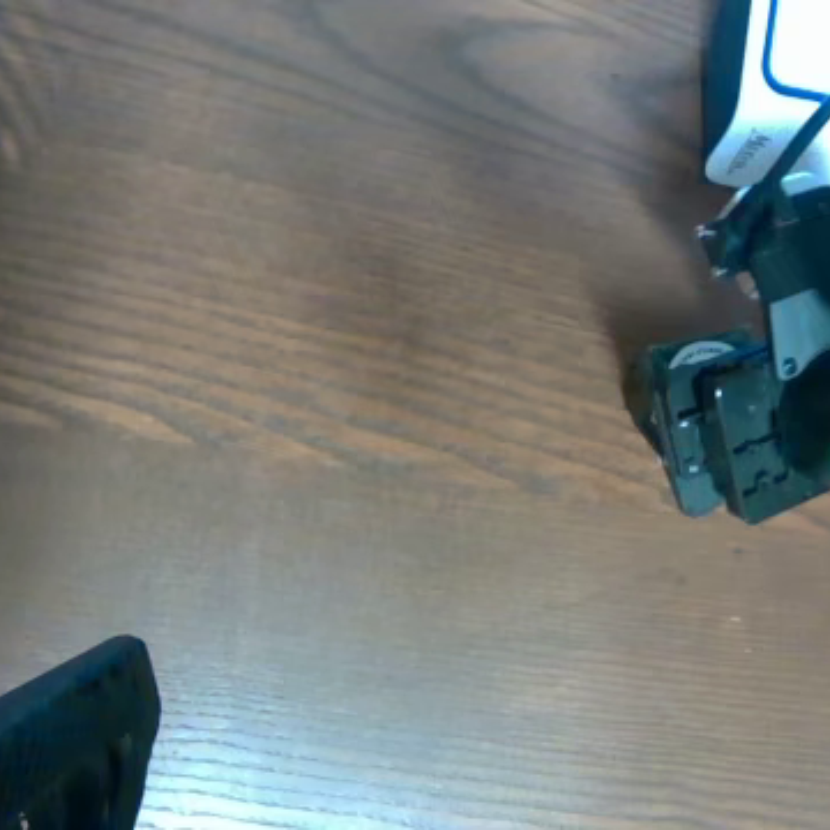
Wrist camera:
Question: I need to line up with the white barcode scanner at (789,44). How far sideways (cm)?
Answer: right: 14.9

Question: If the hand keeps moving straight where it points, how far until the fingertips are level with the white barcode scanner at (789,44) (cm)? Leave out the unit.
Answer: 37.5

